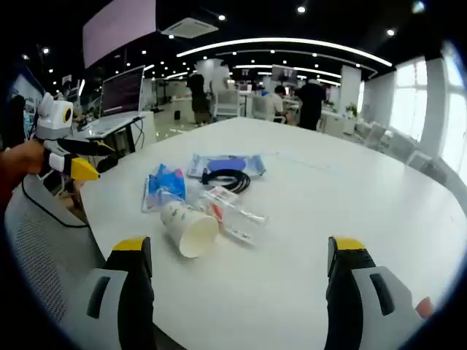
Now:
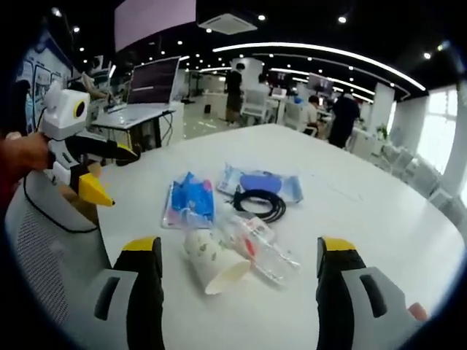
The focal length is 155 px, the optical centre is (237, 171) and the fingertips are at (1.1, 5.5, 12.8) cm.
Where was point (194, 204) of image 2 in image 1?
[168, 188]
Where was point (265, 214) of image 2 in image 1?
[230, 185]
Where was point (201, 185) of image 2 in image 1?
[173, 174]
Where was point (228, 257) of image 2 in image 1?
[194, 215]
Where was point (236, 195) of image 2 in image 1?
[203, 176]
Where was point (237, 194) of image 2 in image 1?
[204, 175]
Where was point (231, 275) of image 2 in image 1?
[201, 232]
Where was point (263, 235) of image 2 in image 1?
[225, 198]
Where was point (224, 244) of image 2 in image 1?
[192, 209]
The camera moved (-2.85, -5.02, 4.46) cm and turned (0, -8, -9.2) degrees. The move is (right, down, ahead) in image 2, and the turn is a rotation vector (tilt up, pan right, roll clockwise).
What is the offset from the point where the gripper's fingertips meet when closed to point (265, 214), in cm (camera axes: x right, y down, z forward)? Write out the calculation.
Same point in image 1: (230, 185)
Lens distortion: small
With the camera's turn undone = (230, 185) rotated by (0, 8, 9.2) degrees = (249, 185)
Shift in y = 185 − 214 = -29 px
Pixels from centre = 185 − 171 = 14 px
Depth = (focal length × move down − pixels from centre × move ahead) / shift = (155 × (-5.02) − 14 × 4.46) / (-29) = (-778.1 − 62.44) / (-29) = -840.54 / (-29) = 29.0 cm
Right of the camera ≈ 5.4 cm
Down from the camera ≈ 8.2 cm
From the fingertips = (right, down, depth) − fingertips = (5.4, 8.2, 29.0) − (1.1, 5.5, 12.8) = (4.3, 2.7, 16.2) cm
Is that point where the fingertips would close? no
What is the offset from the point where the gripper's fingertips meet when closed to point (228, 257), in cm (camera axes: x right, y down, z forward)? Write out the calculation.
Same point in image 1: (194, 215)
Lens distortion: too large to triangulate
Depth by eye ≈ 16.4 cm
Right of the camera ≈ -1.1 cm
Down from the camera ≈ 10.3 cm
From the fingertips = (right, down, depth) − fingertips = (-1.1, 10.3, 16.4) − (1.1, 5.5, 12.8) = (-2.2, 4.8, 3.6) cm
Is that point where the fingertips would close? no
